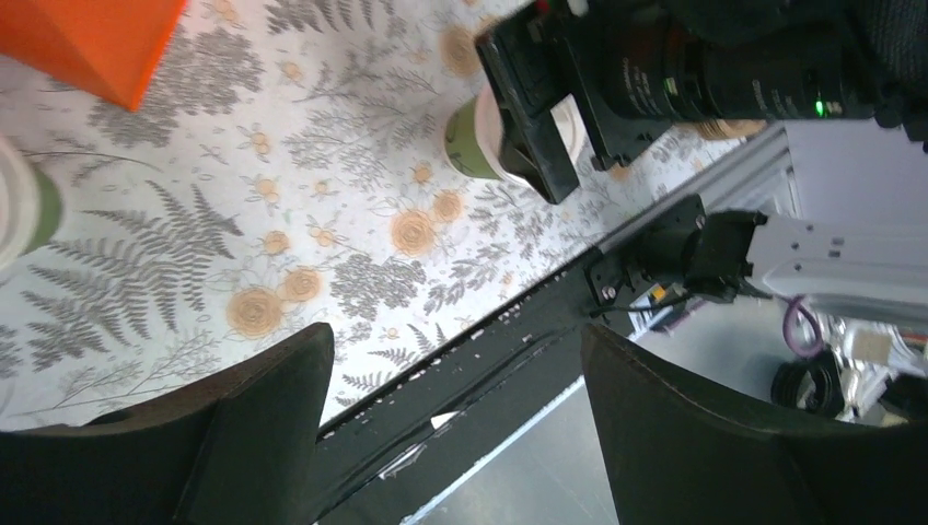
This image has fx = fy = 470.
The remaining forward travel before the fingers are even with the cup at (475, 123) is 21 centimetres.
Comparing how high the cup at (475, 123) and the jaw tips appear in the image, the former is higher.
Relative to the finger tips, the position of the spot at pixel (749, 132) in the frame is higher.
